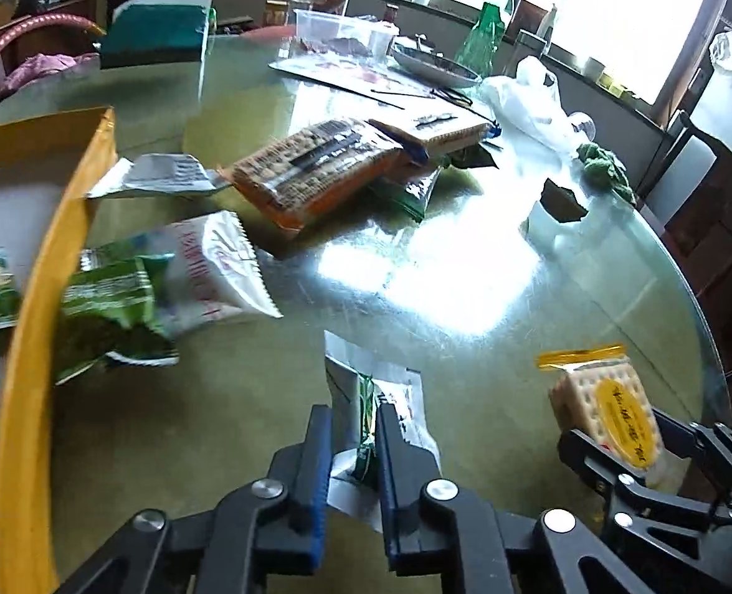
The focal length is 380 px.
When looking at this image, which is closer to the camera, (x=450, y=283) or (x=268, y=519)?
(x=268, y=519)

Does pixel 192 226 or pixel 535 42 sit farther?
pixel 535 42

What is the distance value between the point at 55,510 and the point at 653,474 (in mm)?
304

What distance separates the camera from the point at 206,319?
0.500ft

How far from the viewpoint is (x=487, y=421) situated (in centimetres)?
20.4

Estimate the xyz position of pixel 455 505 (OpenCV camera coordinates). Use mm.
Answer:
(19, 43, 70)

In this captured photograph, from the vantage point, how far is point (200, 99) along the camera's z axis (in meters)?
0.347

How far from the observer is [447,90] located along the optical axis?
55.4 cm

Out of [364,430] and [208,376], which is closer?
[364,430]

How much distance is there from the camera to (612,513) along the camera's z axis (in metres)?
0.110

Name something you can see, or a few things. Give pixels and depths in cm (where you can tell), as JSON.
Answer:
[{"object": "clear tub", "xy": [342, 29]}, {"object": "yellow box", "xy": [37, 347], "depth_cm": 9.9}, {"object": "green-and-white snack packet", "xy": [403, 408]}, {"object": "green bottle", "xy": [485, 35], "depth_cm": 68.7}, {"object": "green packet", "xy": [118, 309], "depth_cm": 12.0}]

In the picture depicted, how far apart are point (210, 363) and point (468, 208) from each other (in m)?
0.263

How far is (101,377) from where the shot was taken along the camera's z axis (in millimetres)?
156

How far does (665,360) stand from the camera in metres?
0.294

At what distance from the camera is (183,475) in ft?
0.465

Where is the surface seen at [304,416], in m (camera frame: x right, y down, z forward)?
(-0.030, 0.058, 0.178)

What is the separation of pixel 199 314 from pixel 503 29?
0.914 meters

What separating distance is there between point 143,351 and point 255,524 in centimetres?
8.4
